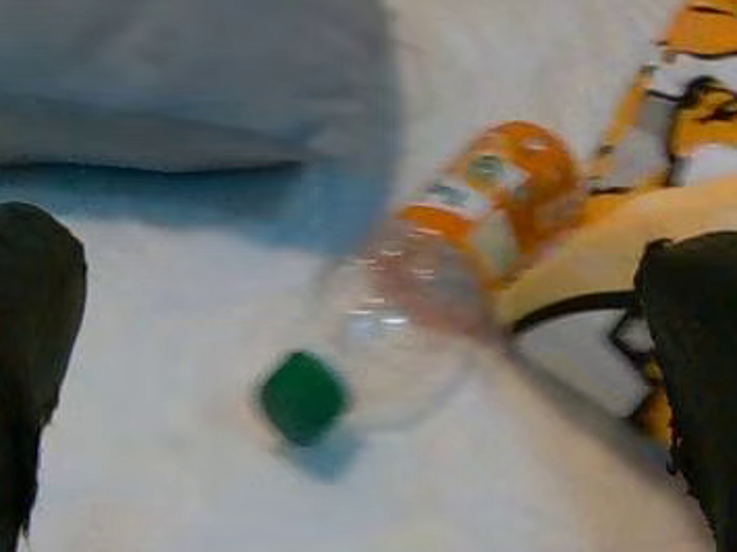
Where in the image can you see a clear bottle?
[437, 270]

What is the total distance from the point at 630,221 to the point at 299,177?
0.194 m

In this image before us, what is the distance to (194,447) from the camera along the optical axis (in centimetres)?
30.8

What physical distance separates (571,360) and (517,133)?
12.4 centimetres

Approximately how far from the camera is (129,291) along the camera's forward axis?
366 millimetres

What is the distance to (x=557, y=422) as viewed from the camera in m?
0.307

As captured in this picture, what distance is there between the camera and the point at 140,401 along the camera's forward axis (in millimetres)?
323

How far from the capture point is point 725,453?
0.290ft

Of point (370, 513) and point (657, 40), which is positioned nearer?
point (370, 513)

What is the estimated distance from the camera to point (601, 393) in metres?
0.277

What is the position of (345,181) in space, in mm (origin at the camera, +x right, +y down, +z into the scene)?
(-12, -48, 419)

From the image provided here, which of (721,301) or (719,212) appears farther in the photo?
(719,212)

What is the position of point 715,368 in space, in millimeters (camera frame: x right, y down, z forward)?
(35, 9, 90)

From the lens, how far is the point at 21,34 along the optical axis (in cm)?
33.3

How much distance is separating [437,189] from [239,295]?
96mm

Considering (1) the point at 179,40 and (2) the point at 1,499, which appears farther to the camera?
(1) the point at 179,40

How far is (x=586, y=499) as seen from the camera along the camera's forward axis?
0.935 feet

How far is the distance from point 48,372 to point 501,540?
0.218 metres
